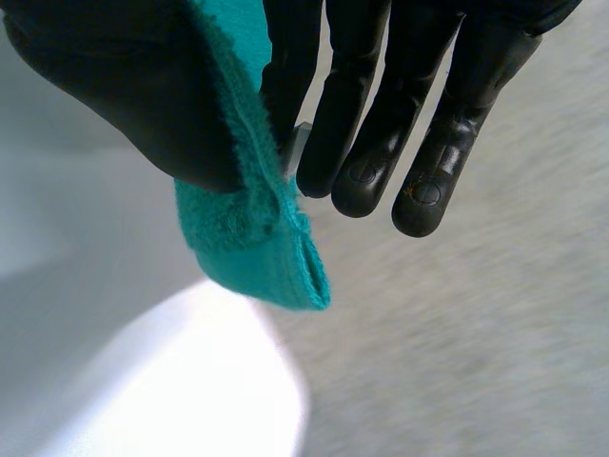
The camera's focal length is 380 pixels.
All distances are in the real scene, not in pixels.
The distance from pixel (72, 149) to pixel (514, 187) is 56.1 cm.
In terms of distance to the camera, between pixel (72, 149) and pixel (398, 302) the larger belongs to pixel (398, 302).
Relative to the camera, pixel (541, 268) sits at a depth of 53.5 cm.
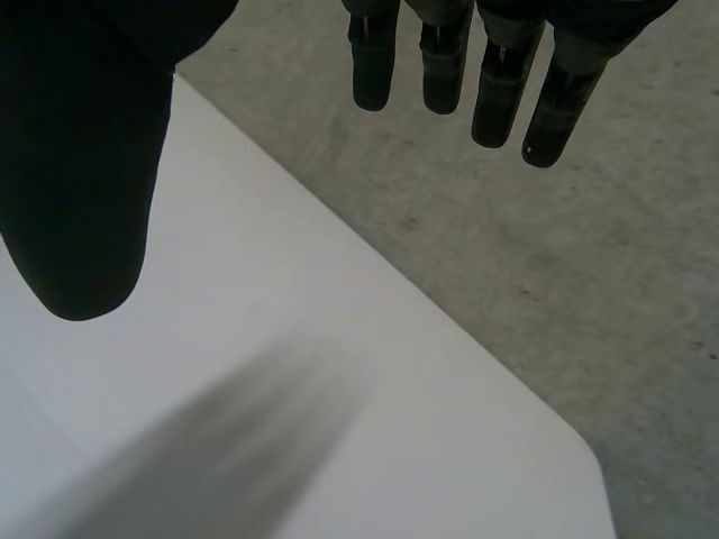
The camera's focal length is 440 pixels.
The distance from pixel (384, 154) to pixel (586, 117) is 28.4 cm.
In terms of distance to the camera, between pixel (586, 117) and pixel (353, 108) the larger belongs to pixel (353, 108).
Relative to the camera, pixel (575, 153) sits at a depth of 59.6 cm.
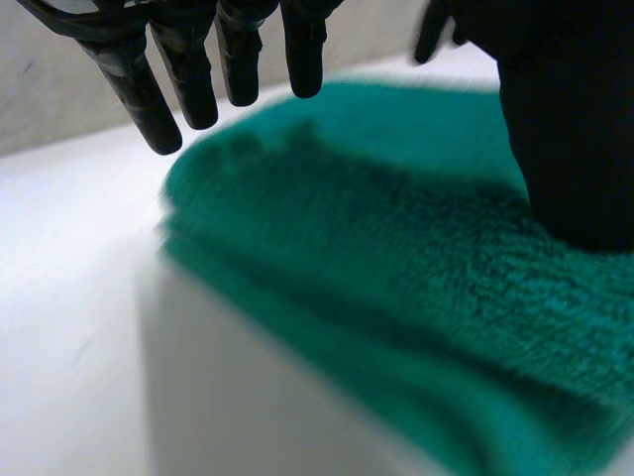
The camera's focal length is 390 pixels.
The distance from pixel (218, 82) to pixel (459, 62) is 40.0 cm.
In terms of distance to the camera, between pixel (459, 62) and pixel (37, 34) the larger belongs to pixel (459, 62).
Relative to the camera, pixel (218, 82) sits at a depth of 61.4 cm.
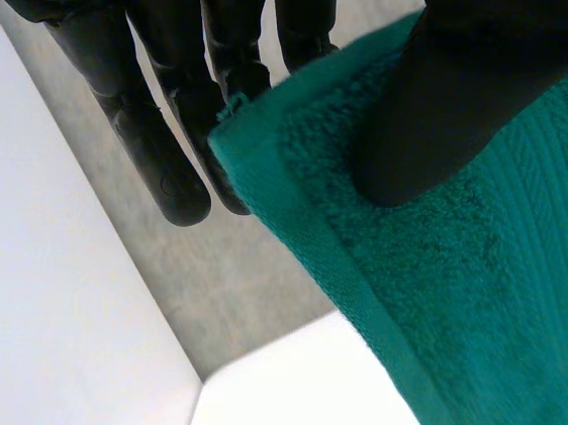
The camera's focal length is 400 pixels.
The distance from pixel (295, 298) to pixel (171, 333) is 22.9 cm.
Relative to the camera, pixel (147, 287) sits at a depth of 71.2 cm.
